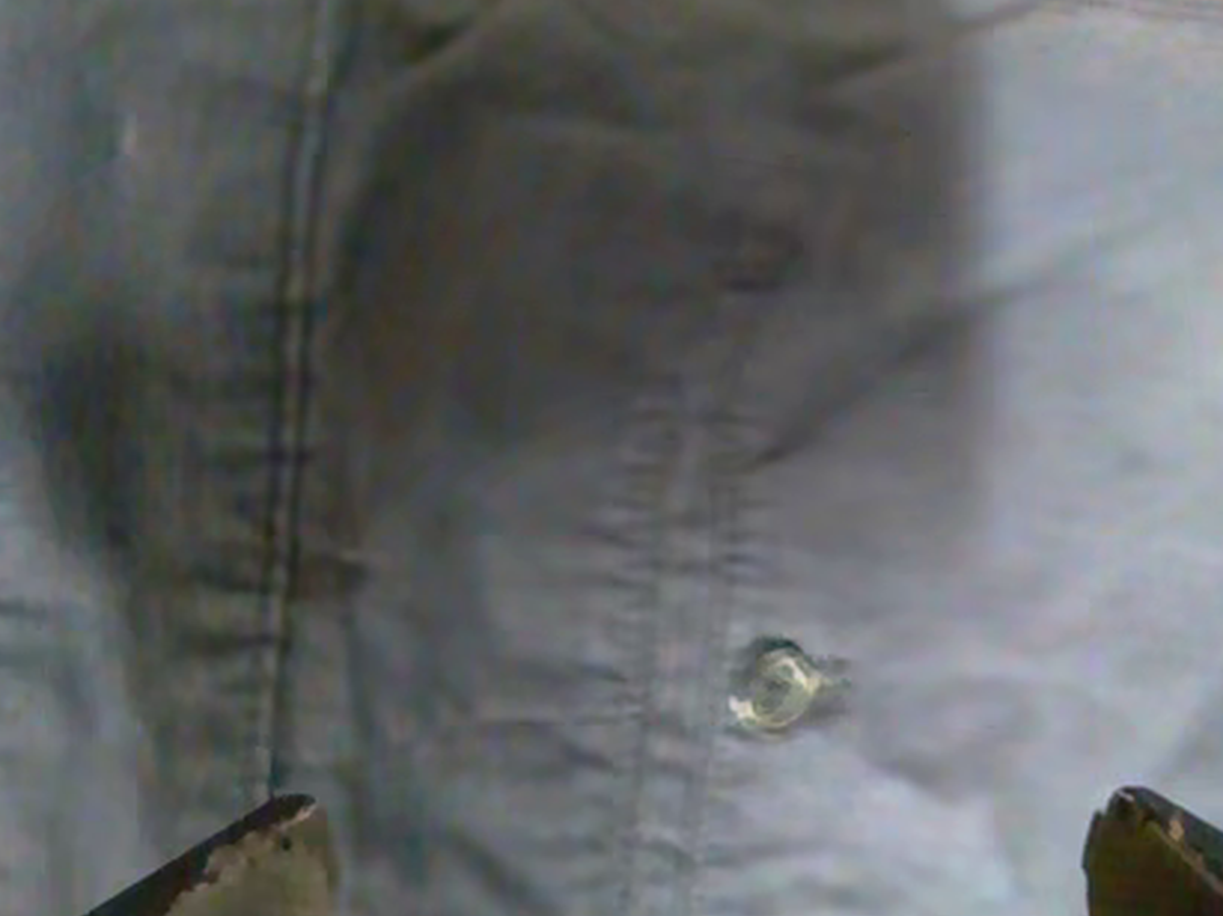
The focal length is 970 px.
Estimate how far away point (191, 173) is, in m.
0.133
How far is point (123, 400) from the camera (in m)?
0.134
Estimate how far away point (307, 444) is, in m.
0.146
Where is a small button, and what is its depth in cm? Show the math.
Pixel: (784, 682)
Opposite edges: (753, 728), (802, 654)
Apparent size = √((802 - 753)² + (728 - 654)²) = 89 px
Real size ≈ 1.8 cm
Depth = focal length × real size / apparent size = 970 × 1.8 / 89 = 19.6 cm
